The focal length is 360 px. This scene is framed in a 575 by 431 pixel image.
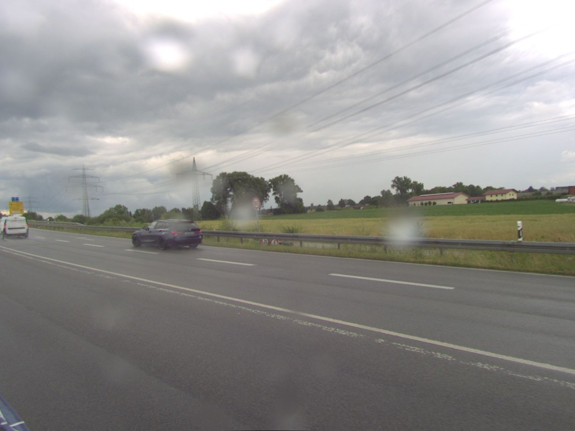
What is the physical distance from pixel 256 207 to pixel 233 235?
72.8 inches

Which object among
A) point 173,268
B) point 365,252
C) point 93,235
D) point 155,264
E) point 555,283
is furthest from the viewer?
point 93,235

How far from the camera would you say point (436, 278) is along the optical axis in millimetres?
8749

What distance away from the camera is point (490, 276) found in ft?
29.9

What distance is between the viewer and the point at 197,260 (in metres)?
13.0

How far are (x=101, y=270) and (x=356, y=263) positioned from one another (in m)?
7.85

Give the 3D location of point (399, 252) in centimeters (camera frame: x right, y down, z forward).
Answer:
(408, 130, 1331)

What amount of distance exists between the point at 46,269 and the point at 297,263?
7.77 metres

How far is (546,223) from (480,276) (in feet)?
100

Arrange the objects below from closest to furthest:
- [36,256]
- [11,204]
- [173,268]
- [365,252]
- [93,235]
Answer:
[173,268]
[365,252]
[36,256]
[93,235]
[11,204]

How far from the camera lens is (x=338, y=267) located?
10.9 m

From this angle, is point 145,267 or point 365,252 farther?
point 365,252

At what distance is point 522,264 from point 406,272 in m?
3.33

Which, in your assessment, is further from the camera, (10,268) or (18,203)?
(18,203)

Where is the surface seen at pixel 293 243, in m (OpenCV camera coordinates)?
(0.25, 1.25, 16.49)

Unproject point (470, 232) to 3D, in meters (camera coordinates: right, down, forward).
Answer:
(16.90, 1.57, 33.88)

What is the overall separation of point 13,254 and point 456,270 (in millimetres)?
18119

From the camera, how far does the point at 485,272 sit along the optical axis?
9.88 m

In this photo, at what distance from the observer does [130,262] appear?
497 inches

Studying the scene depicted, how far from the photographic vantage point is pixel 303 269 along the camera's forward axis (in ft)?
34.7

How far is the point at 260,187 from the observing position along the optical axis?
1827 centimetres

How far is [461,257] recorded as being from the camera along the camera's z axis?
11.8 meters

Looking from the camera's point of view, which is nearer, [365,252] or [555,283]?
[555,283]
